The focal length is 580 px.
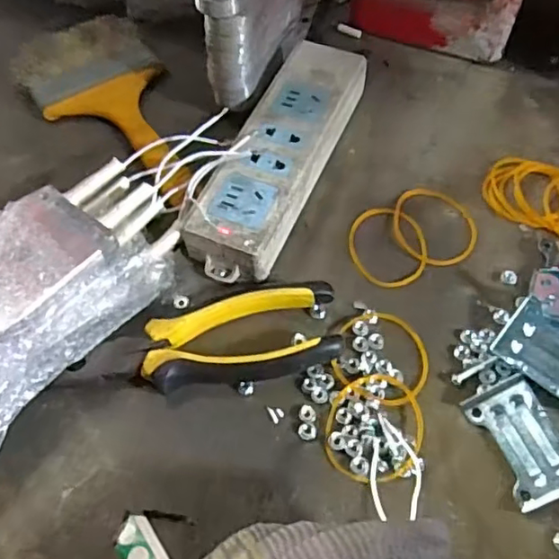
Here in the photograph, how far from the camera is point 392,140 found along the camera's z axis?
402 millimetres

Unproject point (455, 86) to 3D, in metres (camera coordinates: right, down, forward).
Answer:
(0.131, -0.144, 0.432)

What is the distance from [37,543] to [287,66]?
32.4 centimetres

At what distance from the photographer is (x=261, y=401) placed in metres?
0.312

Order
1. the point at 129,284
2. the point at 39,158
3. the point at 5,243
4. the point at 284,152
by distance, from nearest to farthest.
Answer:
the point at 5,243 < the point at 129,284 < the point at 284,152 < the point at 39,158

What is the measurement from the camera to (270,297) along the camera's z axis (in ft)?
1.049

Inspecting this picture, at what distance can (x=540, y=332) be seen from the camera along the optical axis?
315 mm

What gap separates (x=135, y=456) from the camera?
0.964 ft

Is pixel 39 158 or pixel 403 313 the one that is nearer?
pixel 403 313

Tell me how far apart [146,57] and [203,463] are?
0.988 ft

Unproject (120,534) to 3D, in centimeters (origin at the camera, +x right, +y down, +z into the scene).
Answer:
(-7.6, 12.1, 27.5)

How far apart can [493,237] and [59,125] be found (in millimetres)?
309

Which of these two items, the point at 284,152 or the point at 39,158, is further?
the point at 39,158

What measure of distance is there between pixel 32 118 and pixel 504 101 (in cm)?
34.4

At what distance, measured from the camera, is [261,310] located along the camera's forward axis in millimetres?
322

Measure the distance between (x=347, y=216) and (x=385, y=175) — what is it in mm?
42

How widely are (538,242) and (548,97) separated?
13.5 cm

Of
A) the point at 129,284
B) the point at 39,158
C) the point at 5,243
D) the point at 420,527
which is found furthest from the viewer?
the point at 39,158

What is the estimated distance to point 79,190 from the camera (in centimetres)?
32.3

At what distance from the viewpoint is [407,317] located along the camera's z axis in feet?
1.108

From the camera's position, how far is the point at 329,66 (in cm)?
39.7

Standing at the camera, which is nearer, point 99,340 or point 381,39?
point 99,340

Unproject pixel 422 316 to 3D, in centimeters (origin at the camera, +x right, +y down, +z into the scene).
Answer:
(8.4, 2.2, 33.8)
